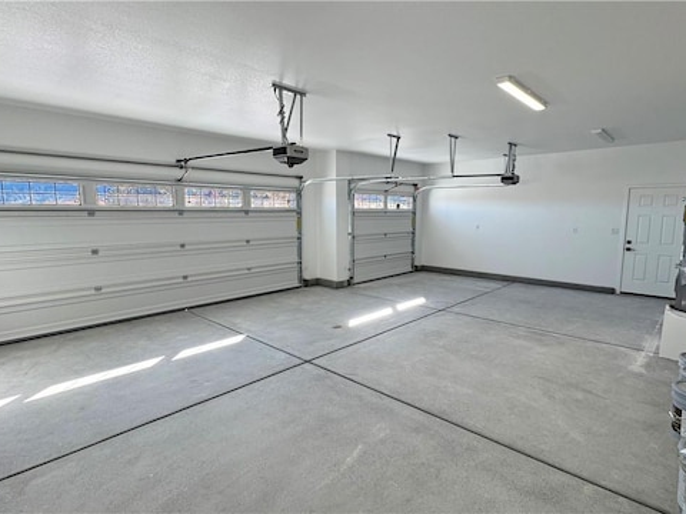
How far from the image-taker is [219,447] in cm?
250

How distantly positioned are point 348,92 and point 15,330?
4.55 meters

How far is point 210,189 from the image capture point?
6101mm

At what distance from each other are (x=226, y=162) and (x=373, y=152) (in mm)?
2865

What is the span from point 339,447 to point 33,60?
362cm

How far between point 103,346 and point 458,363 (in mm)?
3877

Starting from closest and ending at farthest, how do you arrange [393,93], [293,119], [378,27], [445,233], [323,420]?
[378,27] < [323,420] < [393,93] < [293,119] < [445,233]

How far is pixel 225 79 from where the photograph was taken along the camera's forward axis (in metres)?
3.32

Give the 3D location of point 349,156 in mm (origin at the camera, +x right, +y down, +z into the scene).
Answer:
(144, -1975, 7403)

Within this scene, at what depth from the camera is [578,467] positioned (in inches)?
87.5

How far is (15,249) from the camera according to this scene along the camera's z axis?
4395 millimetres

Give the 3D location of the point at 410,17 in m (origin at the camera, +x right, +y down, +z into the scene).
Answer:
(0.40, -1.40, 2.19)

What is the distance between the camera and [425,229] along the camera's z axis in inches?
377

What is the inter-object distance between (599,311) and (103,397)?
251 inches

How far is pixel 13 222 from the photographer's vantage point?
4372mm

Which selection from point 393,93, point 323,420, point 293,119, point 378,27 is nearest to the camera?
point 378,27

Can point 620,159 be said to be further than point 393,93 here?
Yes

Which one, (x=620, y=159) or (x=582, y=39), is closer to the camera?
(x=582, y=39)

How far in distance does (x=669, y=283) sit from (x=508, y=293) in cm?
260

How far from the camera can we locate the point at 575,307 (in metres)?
5.90

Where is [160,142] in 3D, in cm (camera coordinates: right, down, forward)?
(-253, -161, 541)

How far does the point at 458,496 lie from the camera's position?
6.61 ft
